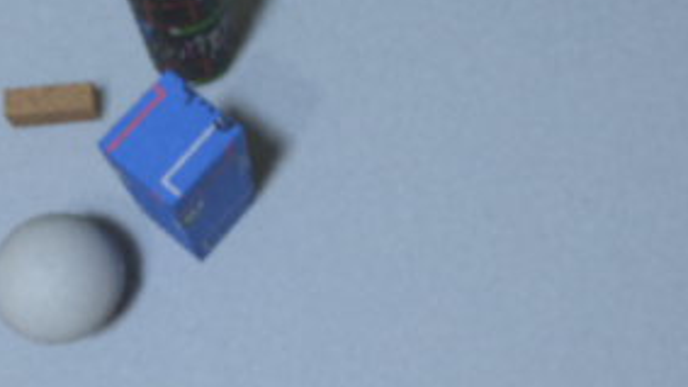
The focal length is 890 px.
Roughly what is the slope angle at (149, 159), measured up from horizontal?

0°

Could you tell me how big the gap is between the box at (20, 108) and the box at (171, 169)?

57 millimeters

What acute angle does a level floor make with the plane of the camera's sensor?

16°

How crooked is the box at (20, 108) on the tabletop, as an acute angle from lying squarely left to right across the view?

6°

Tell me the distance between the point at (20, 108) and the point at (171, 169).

157 millimeters

